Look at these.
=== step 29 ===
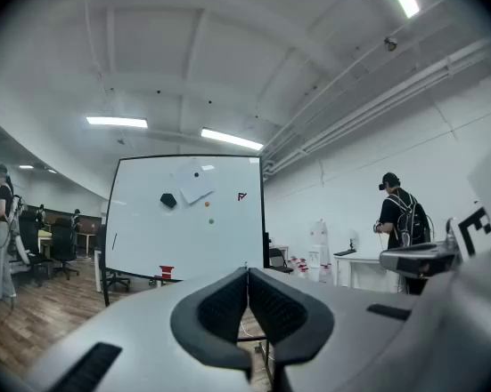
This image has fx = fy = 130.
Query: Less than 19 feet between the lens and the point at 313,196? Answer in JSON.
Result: {"estimate": true}
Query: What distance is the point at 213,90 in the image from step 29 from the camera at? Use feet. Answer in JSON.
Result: {"estimate_ft": 7.6}
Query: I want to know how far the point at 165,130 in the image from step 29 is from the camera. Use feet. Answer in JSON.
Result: {"estimate_ft": 10.5}
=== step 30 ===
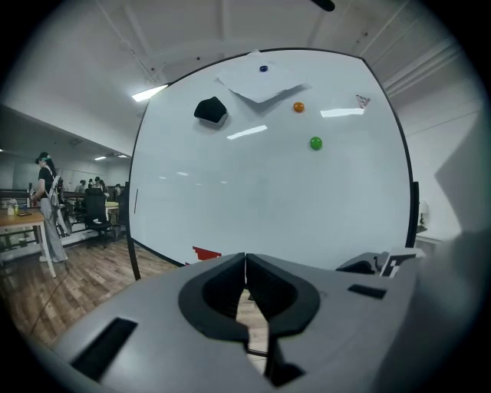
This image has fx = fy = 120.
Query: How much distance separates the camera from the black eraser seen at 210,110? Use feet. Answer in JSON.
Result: {"estimate_ft": 1.0}
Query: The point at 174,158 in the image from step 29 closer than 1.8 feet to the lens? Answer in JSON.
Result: {"estimate": false}
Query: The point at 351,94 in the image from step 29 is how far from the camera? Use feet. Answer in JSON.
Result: {"estimate_ft": 6.3}
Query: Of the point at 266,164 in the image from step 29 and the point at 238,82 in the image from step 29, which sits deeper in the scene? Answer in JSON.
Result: {"estimate": "point at 266,164 in the image from step 29"}
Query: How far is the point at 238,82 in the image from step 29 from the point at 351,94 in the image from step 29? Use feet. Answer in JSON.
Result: {"estimate_ft": 7.4}
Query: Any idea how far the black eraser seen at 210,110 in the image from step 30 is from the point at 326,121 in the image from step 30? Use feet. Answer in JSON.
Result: {"estimate_ft": 1.1}
